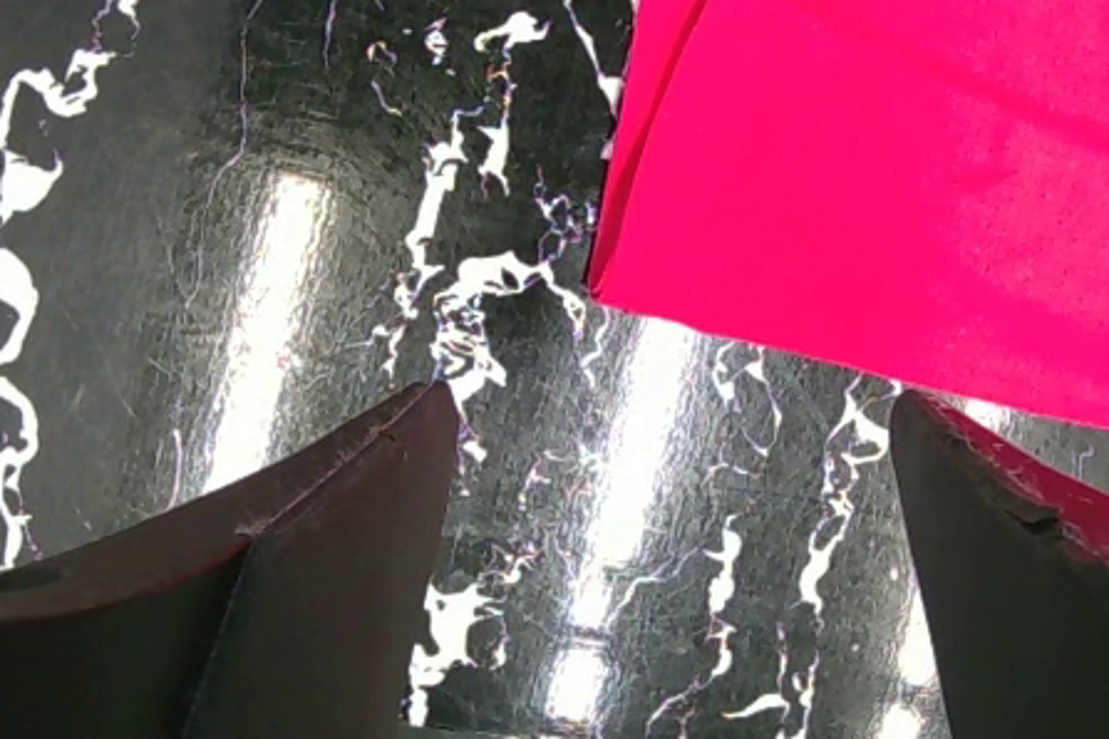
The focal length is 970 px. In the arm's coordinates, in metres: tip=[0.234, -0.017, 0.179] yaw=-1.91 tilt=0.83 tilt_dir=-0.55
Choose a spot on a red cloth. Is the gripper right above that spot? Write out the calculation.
Red cloth: at (1055, 92)
Spot straight below the gripper: (561, 314)
Offset right in the picture ~ 0.174 m
Offset up in the picture ~ 0.078 m
Picture right, in the arm's axes = (cos(yaw), sin(yaw)) = (cos(-1.91), sin(-1.91)) = (-0.333, -0.943)
Picture up, in the arm's axes = (-sin(yaw), cos(yaw)) = (0.943, -0.333)
Move = offset right * picture right + offset up * picture up = 0.174 * (-0.333, -0.943) + 0.078 * (0.943, -0.333) = (0.016, -0.190) m
Goal = tip + move = (0.234, -0.017) + (0.016, -0.190) = (0.250, -0.207) m
Length of the move = sqrt(0.016**2 + (-0.190)**2) = 0.191 m
Lined up (within 0.02 m)? 0.191 >= 0.02, so no
